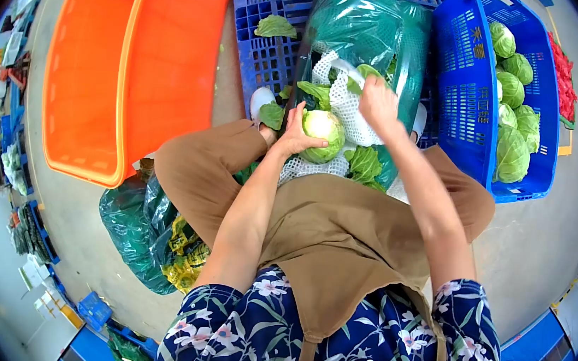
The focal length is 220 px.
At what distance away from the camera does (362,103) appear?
0.384m

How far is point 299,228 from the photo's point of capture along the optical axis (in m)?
0.434

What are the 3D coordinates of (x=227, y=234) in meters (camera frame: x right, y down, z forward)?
(-0.093, 0.083, 0.316)

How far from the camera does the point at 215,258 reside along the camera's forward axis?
0.886 feet

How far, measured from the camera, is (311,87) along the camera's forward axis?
0.529 meters

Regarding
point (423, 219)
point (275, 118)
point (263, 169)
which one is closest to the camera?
point (423, 219)

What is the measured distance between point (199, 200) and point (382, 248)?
371 millimetres

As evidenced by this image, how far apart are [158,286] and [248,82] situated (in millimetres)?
845

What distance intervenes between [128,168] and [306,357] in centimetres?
47.8

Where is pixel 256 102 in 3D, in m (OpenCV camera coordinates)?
(-0.108, -0.259, 0.686)

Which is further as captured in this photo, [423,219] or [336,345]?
[423,219]

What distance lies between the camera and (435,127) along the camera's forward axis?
0.707 m

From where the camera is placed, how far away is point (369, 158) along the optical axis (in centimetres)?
60.4

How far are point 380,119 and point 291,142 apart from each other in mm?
199

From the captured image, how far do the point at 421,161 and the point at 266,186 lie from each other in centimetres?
28.0

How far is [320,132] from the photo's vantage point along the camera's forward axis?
50.3cm

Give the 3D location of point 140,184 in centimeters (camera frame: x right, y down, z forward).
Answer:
(-50.2, 1.0, 61.2)

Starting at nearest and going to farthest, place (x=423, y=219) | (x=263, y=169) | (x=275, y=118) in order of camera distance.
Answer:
(x=423, y=219) → (x=263, y=169) → (x=275, y=118)

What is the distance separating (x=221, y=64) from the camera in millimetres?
855

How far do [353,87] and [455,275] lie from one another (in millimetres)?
468

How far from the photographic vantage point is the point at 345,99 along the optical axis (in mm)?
508

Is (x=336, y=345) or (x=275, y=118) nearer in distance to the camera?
(x=336, y=345)

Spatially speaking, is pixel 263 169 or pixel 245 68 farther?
pixel 245 68
